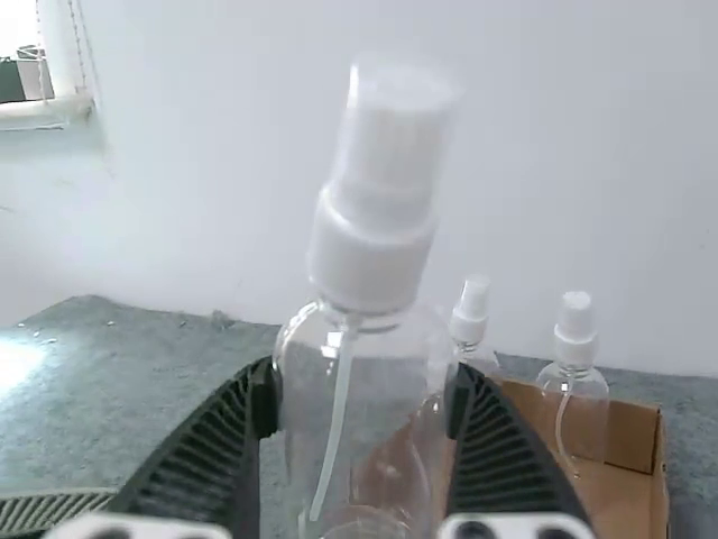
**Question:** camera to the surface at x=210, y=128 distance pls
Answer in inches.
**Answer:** 22.4 inches

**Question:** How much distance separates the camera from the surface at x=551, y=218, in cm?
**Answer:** 45.9 centimeters

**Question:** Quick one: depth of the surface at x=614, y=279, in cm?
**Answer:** 45.6 centimeters

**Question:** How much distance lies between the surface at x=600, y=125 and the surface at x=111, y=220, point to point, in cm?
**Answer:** 59.6 centimeters

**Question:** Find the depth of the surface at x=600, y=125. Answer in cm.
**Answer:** 41.8 centimeters

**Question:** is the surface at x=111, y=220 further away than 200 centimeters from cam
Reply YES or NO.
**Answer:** NO

